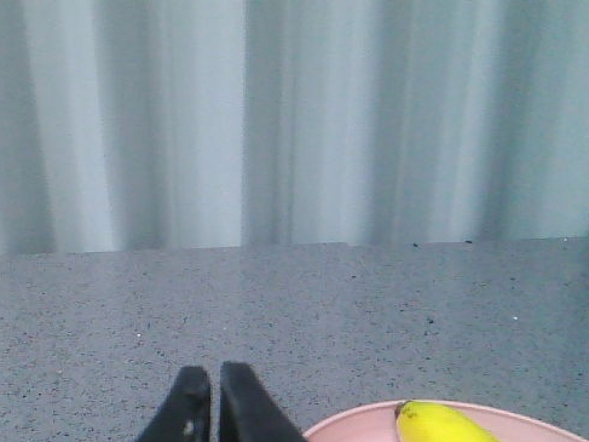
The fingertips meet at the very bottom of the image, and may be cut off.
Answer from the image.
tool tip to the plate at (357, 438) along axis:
20 centimeters
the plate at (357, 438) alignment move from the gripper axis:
9 centimeters to the right and 15 centimeters down
